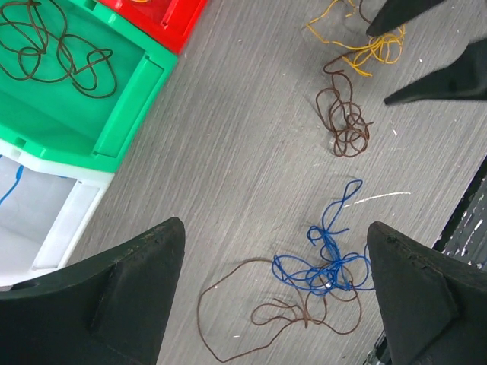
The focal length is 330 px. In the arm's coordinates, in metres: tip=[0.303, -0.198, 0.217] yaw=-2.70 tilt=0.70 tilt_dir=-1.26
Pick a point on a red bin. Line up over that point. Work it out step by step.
Red bin: at (164, 18)
Spot straight below the gripper: (255, 167)
Gap right in the picture ≈ -0.074 m
Gap up in the picture ≈ 0.128 m
Picture right, in the arm's axes = (cos(yaw), sin(yaw)) = (cos(-2.70), sin(-2.70)) = (-0.904, -0.427)
Picture up, in the arm's axes = (-sin(yaw), cos(yaw)) = (0.427, -0.904)
Move = gap right × picture right + gap up × picture up = -0.074 × (-0.904, -0.427) + 0.128 × (0.427, -0.904) = (0.122, -0.084) m
Target = tip + move = (0.303, -0.198) + (0.122, -0.084) = (0.425, -0.282) m
Distance to move = √(0.122² + (-0.084)²) = 0.148 m
Lined up already (within 0.02 m)? 0.148 ≥ 0.02, so no
